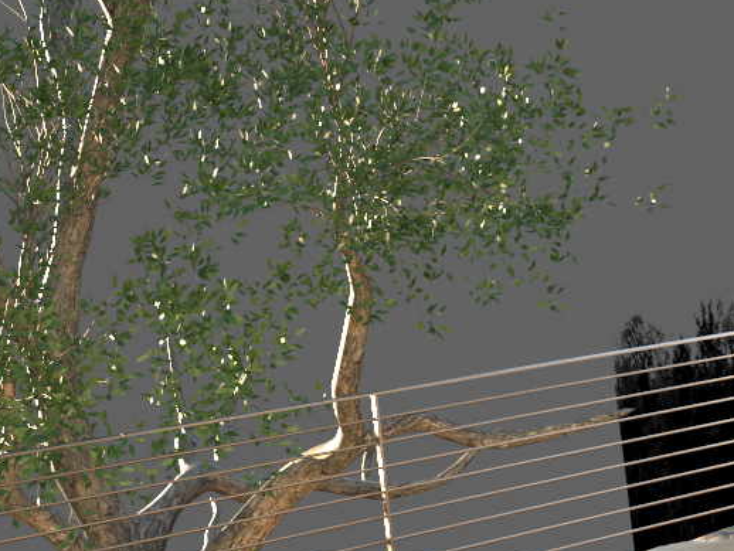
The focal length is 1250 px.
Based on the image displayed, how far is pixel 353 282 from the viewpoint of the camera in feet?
30.6

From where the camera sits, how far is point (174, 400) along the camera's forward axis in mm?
7799

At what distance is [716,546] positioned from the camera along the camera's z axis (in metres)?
2.42

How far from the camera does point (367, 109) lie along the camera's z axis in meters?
7.89

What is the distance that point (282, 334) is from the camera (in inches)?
290

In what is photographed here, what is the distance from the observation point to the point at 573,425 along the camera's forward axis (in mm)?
11788

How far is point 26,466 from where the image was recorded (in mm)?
6907

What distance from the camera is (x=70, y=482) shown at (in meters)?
12.0

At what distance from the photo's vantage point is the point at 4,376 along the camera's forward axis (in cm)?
690

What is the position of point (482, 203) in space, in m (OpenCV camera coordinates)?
(0.76, -0.48, 8.23)

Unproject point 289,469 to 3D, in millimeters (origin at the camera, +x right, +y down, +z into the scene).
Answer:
(-625, 1616, 10855)

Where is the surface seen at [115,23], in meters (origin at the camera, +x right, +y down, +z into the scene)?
(-1.39, -1.42, 7.21)
